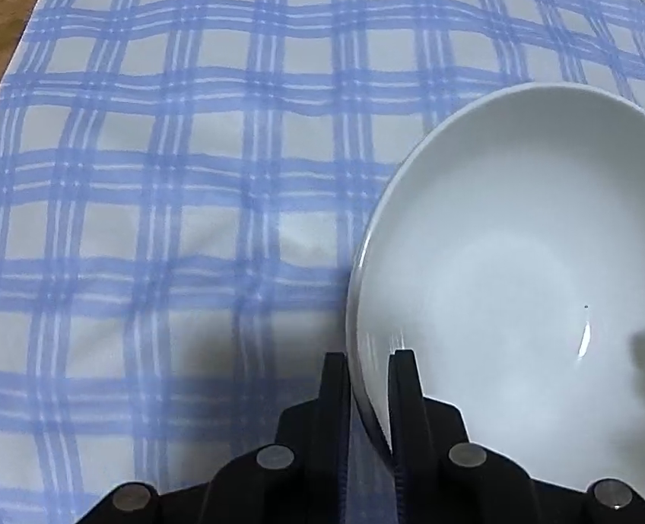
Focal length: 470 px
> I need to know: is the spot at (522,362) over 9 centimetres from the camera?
yes
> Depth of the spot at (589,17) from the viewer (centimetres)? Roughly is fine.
28 centimetres
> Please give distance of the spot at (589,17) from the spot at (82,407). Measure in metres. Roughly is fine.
0.41 metres
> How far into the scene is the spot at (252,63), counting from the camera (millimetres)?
248 millimetres
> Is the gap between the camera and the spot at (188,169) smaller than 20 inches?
yes
